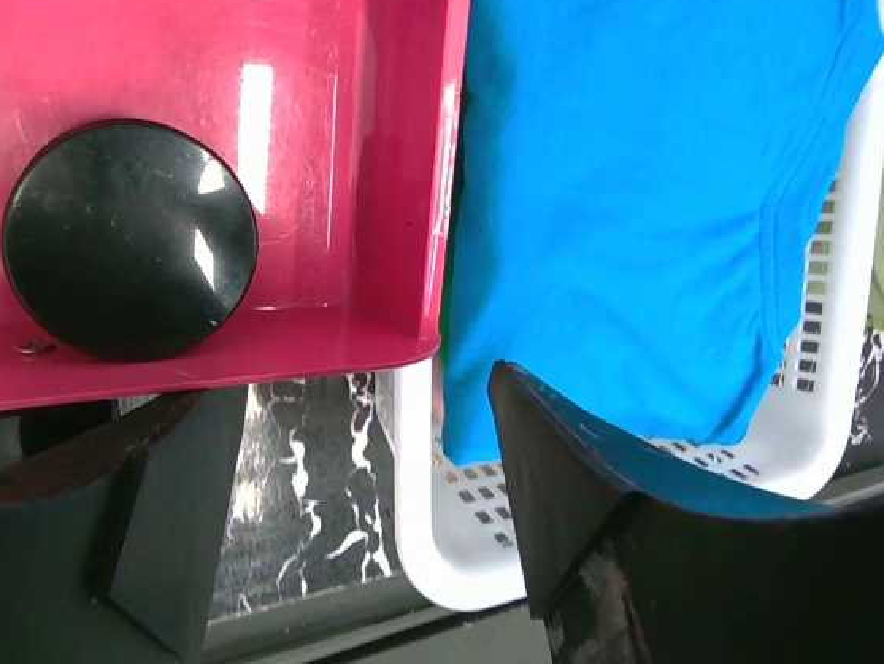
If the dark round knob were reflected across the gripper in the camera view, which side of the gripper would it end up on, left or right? right
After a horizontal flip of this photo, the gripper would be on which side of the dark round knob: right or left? left
